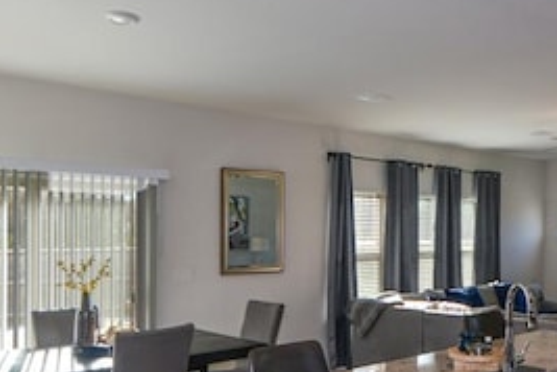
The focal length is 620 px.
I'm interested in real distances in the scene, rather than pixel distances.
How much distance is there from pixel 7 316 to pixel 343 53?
3.08 metres

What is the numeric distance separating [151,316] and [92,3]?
2937 millimetres

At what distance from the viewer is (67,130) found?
5113 mm

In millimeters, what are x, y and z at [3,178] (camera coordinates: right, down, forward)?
(-1970, -42, 4744)

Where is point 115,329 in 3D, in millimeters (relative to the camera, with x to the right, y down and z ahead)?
(-1178, 1062, 4673)

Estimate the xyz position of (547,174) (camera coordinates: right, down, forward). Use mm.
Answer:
(4340, -183, 9519)

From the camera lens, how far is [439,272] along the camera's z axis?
774 centimetres

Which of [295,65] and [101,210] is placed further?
[101,210]

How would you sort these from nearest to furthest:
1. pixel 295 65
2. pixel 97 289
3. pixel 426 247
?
pixel 295 65
pixel 97 289
pixel 426 247

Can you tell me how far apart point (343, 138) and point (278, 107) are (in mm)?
1416

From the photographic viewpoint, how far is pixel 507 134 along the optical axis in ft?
23.3

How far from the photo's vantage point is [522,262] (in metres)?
9.11

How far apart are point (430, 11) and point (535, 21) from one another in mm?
613

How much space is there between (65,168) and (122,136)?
60 cm

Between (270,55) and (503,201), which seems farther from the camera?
(503,201)

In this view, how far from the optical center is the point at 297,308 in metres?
6.54

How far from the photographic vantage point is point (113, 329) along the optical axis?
4.55 m

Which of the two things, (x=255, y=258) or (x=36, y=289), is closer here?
(x=36, y=289)

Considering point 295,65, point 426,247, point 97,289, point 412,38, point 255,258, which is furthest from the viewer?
point 426,247

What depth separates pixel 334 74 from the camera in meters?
4.57

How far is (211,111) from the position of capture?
5953 millimetres

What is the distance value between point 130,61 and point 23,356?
2.05 meters

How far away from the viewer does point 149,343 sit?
11.5 feet
